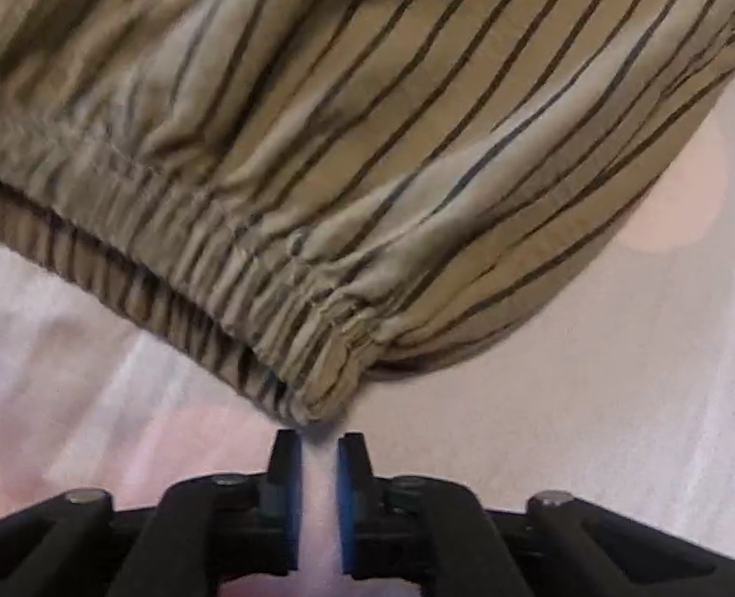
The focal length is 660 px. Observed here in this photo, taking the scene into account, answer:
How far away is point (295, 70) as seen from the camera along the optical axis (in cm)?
17.9

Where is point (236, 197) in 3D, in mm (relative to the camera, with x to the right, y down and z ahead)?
(-35, -27, 174)

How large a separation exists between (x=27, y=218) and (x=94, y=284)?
29 mm

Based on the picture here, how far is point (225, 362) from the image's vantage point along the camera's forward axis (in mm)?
165

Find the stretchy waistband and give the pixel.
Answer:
(121,199)

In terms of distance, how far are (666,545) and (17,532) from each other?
0.084 meters

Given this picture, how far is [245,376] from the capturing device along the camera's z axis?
165 millimetres

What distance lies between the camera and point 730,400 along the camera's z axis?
212 mm

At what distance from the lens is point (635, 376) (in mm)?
207

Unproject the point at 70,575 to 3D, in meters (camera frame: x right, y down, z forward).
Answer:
(-0.035, 0.033, 0.069)

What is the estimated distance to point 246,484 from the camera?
0.099 meters

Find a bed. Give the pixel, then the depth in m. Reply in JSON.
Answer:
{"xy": [732, 333], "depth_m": 0.215}

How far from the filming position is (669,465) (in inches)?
8.05

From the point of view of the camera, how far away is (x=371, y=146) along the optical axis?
0.181m

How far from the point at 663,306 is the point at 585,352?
0.117 ft

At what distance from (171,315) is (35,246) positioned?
0.147 ft
